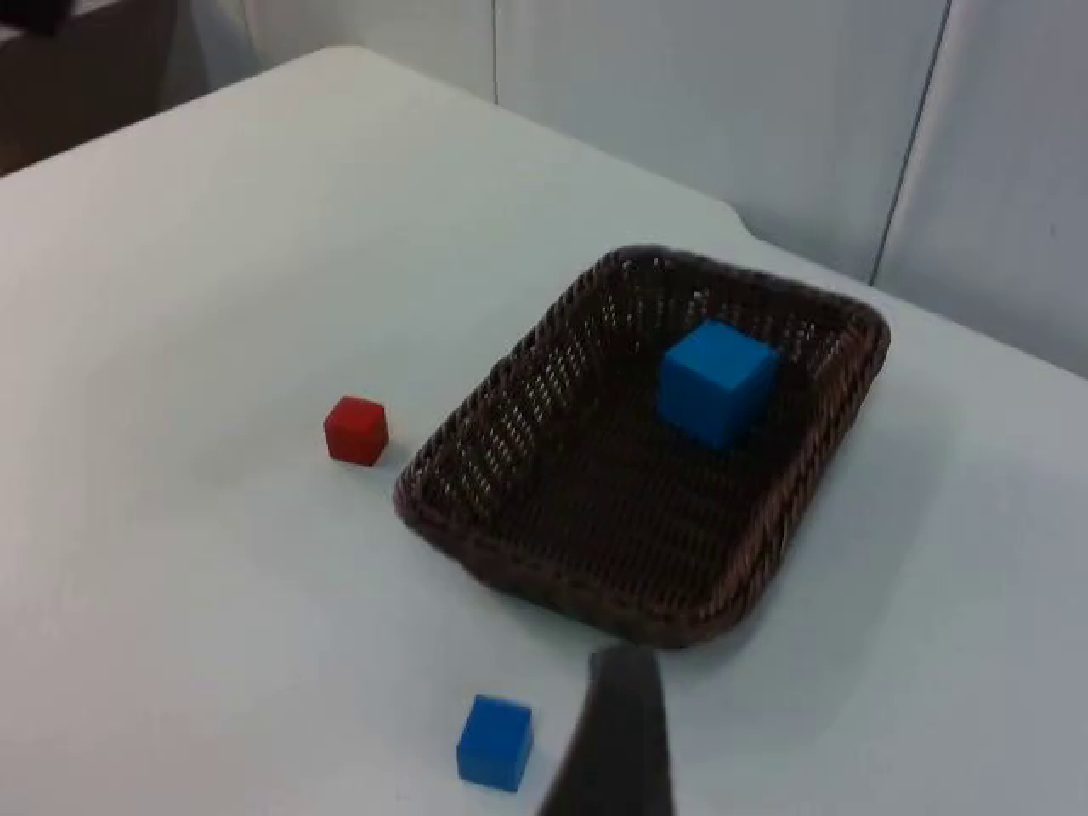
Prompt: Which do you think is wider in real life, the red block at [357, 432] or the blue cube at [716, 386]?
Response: The blue cube.

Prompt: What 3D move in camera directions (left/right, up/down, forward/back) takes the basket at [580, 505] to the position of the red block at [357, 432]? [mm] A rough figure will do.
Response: Left 132 millimetres, up 42 millimetres, forward 23 millimetres.

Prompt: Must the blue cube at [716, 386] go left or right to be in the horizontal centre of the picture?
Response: Left.

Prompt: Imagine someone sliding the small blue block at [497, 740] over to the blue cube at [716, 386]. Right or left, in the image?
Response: Right.

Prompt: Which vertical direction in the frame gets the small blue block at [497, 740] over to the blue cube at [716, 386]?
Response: Up.

